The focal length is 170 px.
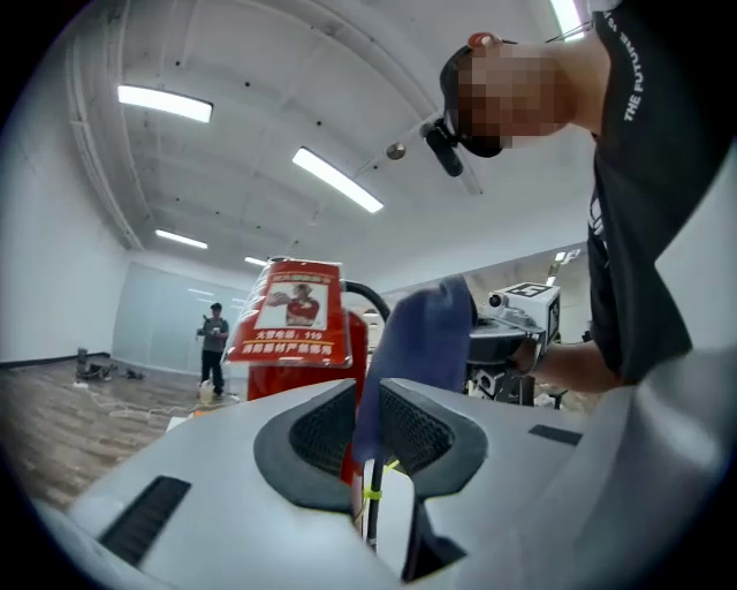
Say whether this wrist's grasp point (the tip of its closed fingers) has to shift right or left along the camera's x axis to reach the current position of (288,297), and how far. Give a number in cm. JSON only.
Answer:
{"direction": "left", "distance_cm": 8.4}

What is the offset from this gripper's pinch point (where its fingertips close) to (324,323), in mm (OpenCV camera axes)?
(-47, -29, 32)

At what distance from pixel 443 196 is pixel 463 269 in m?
1.460

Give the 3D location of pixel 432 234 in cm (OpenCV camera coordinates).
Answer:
(110.9, -107.7, 293.5)

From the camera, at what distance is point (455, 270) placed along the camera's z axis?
2.541 meters

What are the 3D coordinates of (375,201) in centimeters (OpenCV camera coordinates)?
(6.9, -118.9, 205.7)

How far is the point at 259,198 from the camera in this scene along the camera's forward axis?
117.11 inches

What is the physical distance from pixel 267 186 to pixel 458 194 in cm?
354.3

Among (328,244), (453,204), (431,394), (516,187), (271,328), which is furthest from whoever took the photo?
(328,244)

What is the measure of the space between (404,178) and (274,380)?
3.205 metres

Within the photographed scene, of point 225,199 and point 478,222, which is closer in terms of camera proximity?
point 478,222

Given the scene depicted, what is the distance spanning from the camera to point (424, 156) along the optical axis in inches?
83.22

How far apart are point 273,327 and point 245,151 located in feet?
11.574

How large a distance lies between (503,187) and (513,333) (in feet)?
10.706

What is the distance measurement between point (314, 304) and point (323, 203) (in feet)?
12.179

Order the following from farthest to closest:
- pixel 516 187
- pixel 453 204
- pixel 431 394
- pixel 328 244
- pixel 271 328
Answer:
pixel 328 244, pixel 453 204, pixel 516 187, pixel 271 328, pixel 431 394

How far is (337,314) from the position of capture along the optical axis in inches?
6.06

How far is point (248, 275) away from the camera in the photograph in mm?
4515

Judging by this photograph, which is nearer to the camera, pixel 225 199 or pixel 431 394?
pixel 431 394

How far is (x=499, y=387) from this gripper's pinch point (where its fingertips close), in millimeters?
174

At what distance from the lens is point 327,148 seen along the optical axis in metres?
2.067

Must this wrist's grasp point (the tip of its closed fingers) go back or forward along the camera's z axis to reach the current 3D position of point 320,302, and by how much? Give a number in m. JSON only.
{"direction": "forward", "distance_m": 0.048}

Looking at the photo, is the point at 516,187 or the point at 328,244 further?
the point at 328,244

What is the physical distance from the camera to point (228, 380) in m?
3.270

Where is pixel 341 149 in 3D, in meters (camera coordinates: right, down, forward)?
(-0.426, -2.128, 2.095)

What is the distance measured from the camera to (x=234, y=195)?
2770 millimetres

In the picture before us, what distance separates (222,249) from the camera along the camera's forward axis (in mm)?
4044
